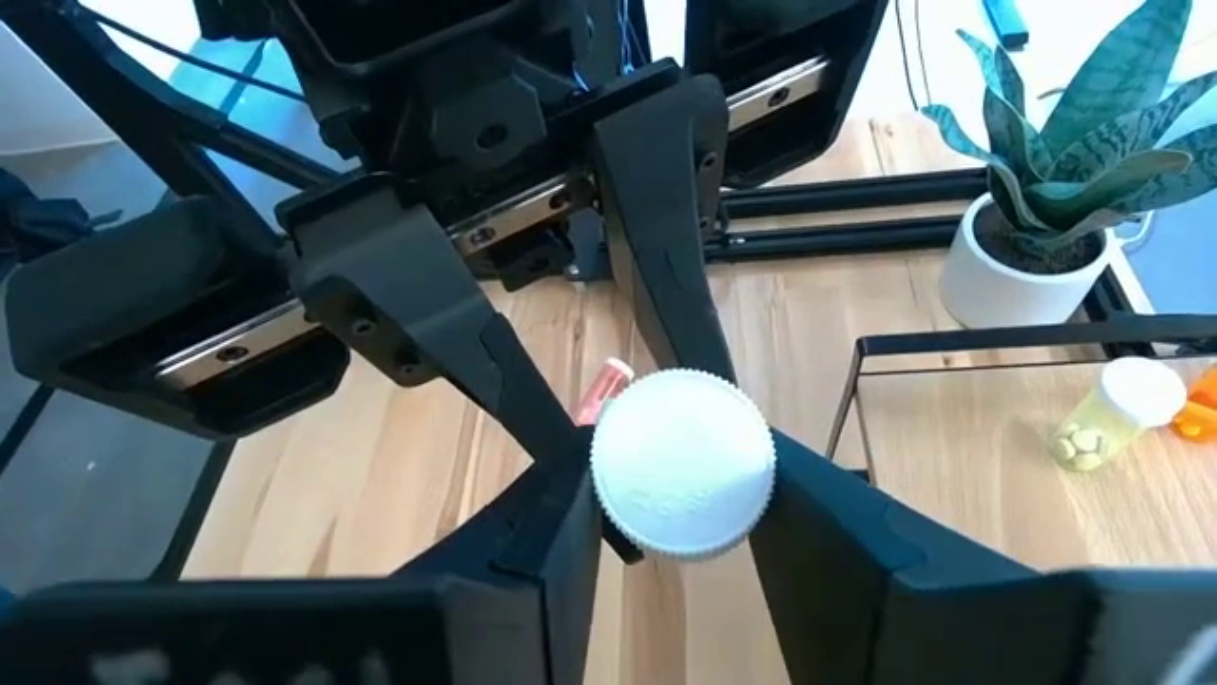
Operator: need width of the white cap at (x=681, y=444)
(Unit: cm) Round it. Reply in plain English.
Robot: Width-wise, the white cap at (x=681, y=444) comes in at 3 cm.
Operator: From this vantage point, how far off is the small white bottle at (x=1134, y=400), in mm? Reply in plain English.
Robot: The estimated depth of the small white bottle at (x=1134, y=400) from the camera is 234 mm.
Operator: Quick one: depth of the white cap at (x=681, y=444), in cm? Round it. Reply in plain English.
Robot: In camera coordinates, the white cap at (x=681, y=444) has a depth of 9 cm.
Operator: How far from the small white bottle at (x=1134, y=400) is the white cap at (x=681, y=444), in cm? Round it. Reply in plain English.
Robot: The segment joining the white cap at (x=681, y=444) and the small white bottle at (x=1134, y=400) has a length of 24 cm.
